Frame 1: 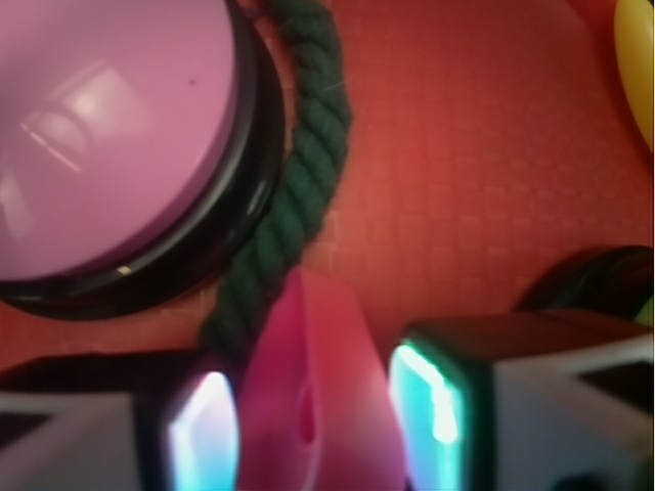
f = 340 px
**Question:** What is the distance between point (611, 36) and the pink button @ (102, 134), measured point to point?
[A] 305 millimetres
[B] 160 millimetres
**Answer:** [B]

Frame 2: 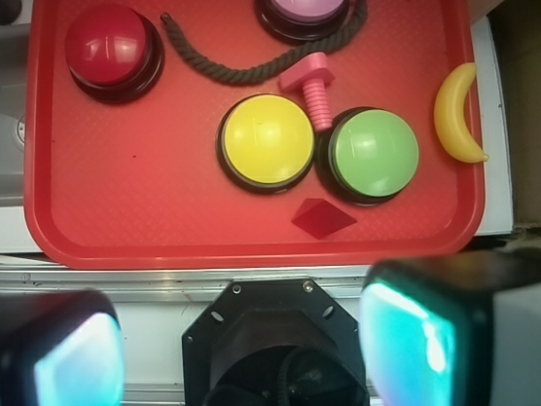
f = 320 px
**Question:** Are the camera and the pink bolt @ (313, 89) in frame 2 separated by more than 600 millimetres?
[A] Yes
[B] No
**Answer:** [B]

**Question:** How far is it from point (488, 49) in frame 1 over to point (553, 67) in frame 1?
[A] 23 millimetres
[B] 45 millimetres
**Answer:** [A]

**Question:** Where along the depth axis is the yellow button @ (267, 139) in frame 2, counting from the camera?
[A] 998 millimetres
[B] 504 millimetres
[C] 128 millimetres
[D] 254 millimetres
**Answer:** [D]

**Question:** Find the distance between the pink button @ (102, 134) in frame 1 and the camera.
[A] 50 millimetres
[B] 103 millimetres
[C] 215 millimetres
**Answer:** [A]

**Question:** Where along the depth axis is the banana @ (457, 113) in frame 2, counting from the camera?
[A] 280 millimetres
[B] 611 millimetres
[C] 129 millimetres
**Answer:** [A]

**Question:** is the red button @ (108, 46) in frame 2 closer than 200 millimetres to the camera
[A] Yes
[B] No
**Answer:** [B]

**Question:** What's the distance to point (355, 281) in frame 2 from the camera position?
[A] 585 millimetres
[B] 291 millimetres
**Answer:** [B]

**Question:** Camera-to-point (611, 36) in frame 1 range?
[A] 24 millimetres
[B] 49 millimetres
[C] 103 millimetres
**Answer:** [C]

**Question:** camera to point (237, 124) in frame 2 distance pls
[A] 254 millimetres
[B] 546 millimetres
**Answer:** [A]

